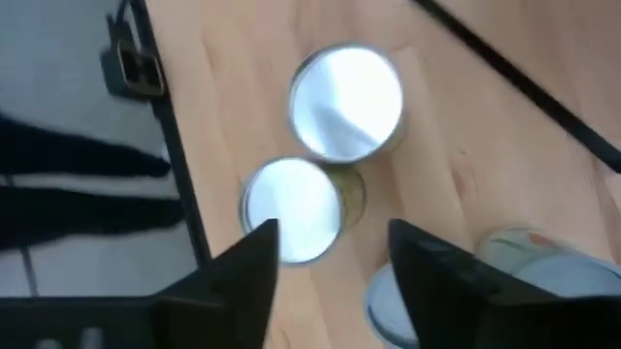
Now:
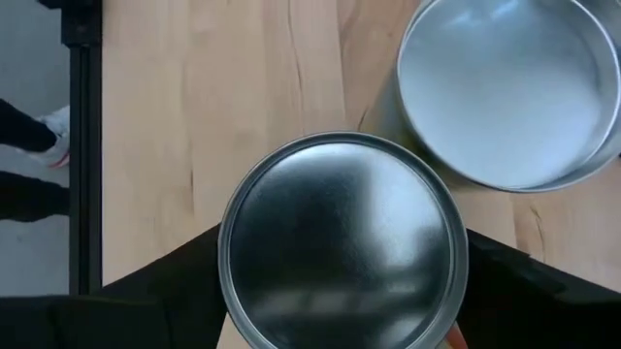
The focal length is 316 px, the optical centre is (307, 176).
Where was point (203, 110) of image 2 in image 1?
[235, 137]
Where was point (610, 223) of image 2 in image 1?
[520, 147]
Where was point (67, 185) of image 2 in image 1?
[178, 198]
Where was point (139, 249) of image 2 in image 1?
[222, 226]
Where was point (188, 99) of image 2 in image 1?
[226, 133]
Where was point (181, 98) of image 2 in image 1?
[222, 133]
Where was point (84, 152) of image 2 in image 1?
[182, 178]
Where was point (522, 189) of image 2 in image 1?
[354, 158]
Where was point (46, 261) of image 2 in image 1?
[179, 240]
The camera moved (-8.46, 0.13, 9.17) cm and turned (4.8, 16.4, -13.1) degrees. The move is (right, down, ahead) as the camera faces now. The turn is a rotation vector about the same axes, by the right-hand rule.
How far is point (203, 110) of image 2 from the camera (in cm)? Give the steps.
Match in image 1: (235, 137)
Lens distortion: small
Without the rotation = (235, 137) rotated by (-4.8, -16.4, 13.1) degrees = (142, 133)
Parallax in x = 142 - 203 = -61 px
Pixels from centre = 142 - 307 = -165 px
Depth = (focal length * move right - pixels from centre * move ahead) / parallax = (316 * (-8.46) - (-165) * 9.17) / (-61) = (-2673.36 - (-1513.05)) / (-61) = -1160.31 / (-61) = 19.0 cm
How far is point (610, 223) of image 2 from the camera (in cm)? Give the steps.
Match in image 1: (520, 147)
Lens distortion: small
Without the rotation = (520, 147) rotated by (-4.8, -16.4, 13.1) degrees = (406, 209)
Parallax in x = 406 - 610 = -204 px
Pixels from centre = 406 - 307 = 99 px
Depth = (focal length * move right - pixels from centre * move ahead) / parallax = (316 * (-8.46) - 99 * 9.17) / (-204) = (-2673.36 - 907.83) / (-204) = -3581.19 / (-204) = 17.6 cm
